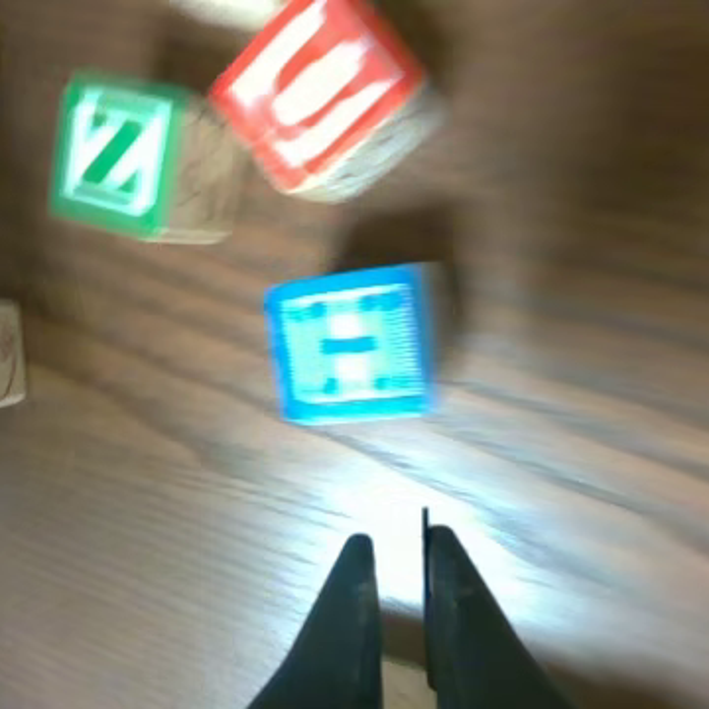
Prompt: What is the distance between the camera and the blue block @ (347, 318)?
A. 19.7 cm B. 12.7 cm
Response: B

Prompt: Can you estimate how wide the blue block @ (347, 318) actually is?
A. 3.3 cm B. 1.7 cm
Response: A

